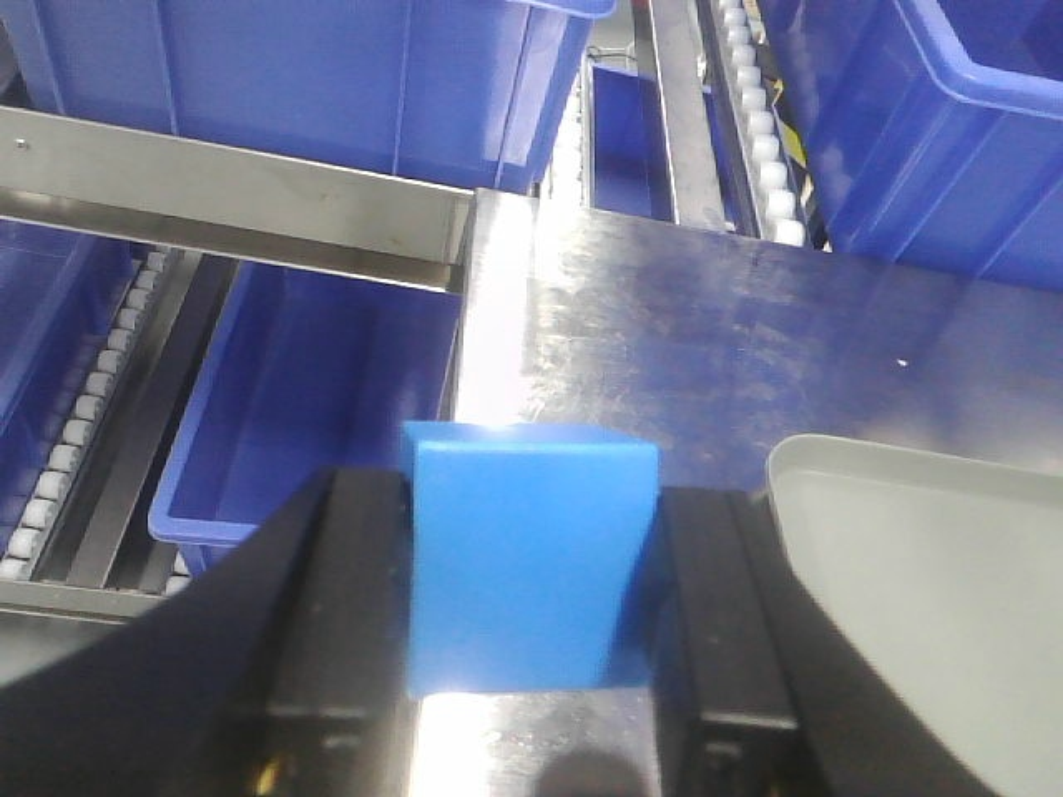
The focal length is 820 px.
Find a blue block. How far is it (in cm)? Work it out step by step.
Location: (533, 515)
Opposite edges: (529, 425), (529, 689)
Size in the image = 689 − 425 = 264 px
Physical size ≈ 3.7 cm
Depth = focal length × physical size / size in the image = 820 × 3.7 / 264 = 11.5 cm
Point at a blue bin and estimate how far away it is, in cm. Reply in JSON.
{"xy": [426, 90], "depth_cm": 48.6}
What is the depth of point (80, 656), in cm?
7.6
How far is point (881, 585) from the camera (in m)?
0.347
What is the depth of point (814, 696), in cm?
7.7
